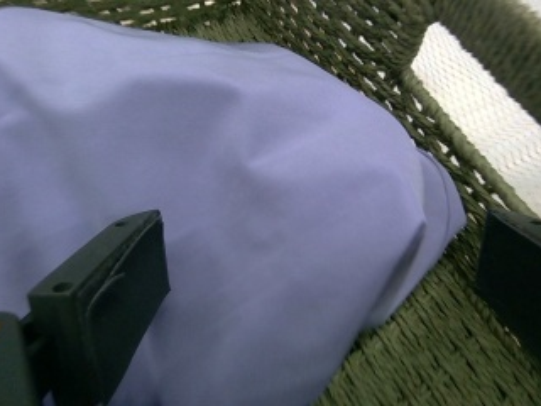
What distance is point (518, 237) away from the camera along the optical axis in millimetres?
78

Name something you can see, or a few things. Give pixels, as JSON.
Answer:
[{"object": "lavender garment", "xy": [205, 193]}]

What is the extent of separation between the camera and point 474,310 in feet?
0.570

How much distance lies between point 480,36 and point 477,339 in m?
0.133

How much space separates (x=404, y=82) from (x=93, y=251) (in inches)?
5.38

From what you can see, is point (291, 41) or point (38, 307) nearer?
point (38, 307)

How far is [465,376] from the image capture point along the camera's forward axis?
0.525 ft

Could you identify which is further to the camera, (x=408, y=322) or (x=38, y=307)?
(x=408, y=322)

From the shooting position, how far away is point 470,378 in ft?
0.524

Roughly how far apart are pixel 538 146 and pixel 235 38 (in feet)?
0.697

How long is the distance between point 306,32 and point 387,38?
69mm

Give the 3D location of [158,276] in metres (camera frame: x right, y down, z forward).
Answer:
(-0.027, 0.018, 0.089)

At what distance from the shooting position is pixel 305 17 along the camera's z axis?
7.93 inches

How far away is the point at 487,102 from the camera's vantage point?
0.248 metres

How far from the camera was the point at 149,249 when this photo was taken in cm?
8.5

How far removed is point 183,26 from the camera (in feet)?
0.783

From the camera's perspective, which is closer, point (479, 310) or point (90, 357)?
point (90, 357)

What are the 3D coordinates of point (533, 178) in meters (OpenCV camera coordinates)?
(0.164, -0.015, 0.221)
